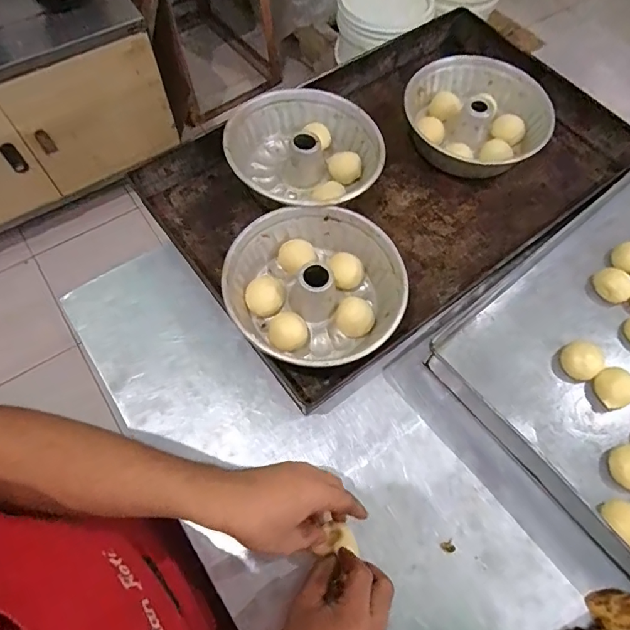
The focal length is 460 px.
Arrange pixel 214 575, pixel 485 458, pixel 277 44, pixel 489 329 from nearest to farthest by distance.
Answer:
pixel 214 575 → pixel 485 458 → pixel 489 329 → pixel 277 44

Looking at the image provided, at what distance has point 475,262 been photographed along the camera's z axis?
2.111ft

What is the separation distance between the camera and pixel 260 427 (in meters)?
0.55

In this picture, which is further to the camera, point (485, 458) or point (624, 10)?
point (624, 10)

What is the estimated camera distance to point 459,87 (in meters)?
0.75

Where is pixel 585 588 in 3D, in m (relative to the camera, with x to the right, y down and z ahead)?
(0.290, 0.292, 0.490)

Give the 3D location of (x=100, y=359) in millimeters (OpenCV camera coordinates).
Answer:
(-270, 56, 576)

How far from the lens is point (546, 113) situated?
2.312 ft

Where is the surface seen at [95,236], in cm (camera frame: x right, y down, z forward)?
(-79.7, -28.5, 166.0)

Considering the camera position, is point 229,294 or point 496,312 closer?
point 229,294

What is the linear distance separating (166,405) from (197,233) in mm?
253

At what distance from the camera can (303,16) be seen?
1.66 metres

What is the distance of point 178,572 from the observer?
0.46 meters

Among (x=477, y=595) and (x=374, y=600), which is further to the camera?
(x=477, y=595)

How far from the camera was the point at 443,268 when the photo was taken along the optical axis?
64.2 cm

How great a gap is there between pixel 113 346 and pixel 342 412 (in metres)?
0.30

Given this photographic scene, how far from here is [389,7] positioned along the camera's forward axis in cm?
147.1

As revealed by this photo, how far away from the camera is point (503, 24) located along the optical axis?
7.165 feet

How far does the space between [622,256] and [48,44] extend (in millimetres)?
1380

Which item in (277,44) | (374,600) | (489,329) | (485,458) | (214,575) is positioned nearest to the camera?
(374,600)

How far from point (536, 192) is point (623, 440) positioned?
358mm

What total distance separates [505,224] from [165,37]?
3.945 feet

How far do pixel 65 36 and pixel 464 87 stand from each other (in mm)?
1024
